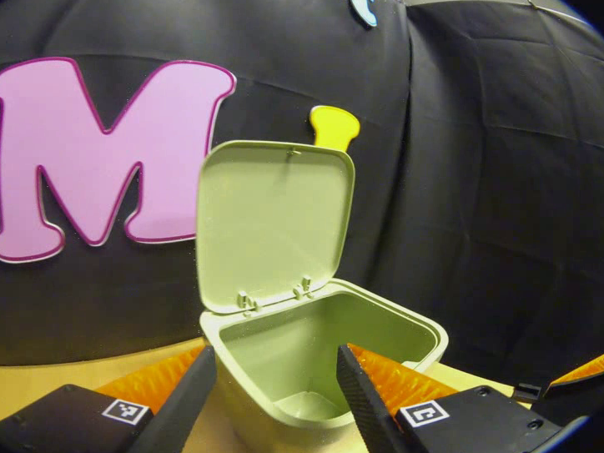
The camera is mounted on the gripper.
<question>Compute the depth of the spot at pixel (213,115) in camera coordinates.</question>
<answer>Depth: 0.376 meters.</answer>
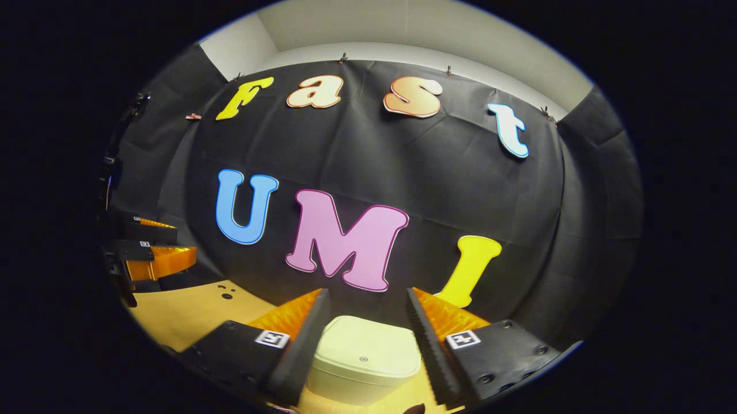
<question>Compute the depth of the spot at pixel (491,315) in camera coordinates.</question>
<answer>Depth: 0.463 meters.</answer>
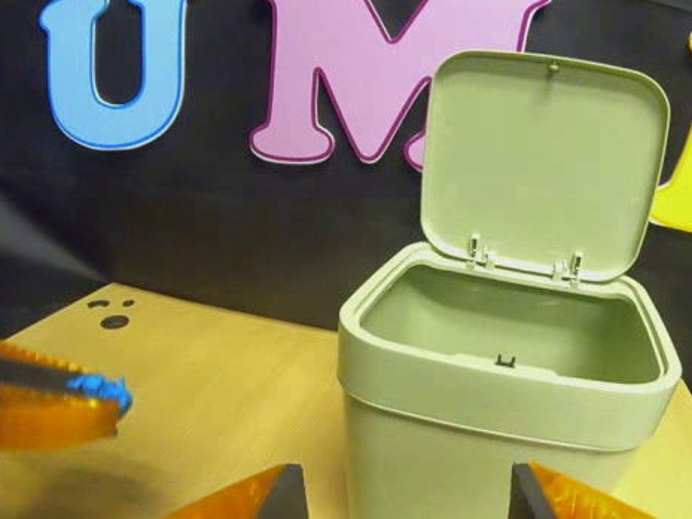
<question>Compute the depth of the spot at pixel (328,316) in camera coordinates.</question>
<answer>Depth: 0.733 meters.</answer>
